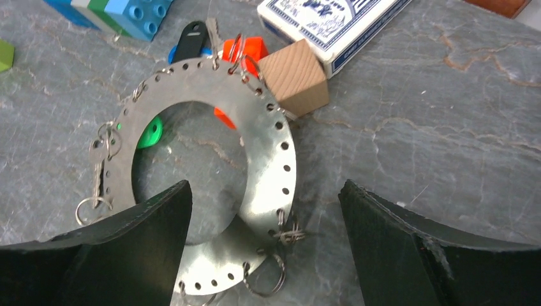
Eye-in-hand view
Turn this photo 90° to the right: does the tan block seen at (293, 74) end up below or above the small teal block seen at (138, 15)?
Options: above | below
below

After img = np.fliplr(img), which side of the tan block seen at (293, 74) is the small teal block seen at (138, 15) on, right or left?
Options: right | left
right

